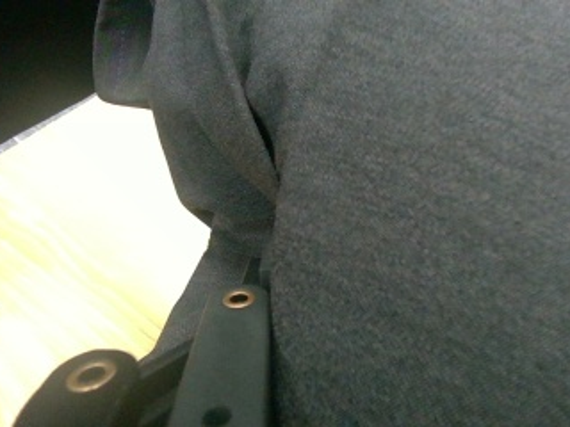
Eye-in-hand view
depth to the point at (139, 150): 524 millimetres
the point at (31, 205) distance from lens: 484 millimetres
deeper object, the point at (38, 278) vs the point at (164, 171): the point at (164, 171)
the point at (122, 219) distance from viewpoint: 459 millimetres
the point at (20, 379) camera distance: 365 millimetres
